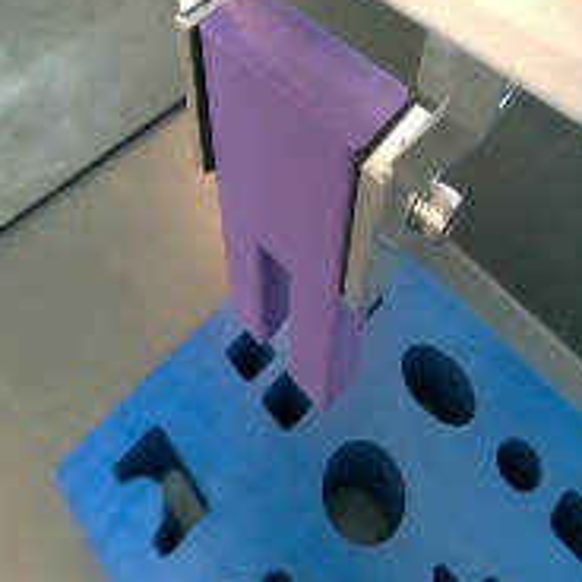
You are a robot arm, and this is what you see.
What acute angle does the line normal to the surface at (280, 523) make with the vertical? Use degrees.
0
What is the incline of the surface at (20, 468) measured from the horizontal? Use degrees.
0
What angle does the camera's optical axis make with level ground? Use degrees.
52
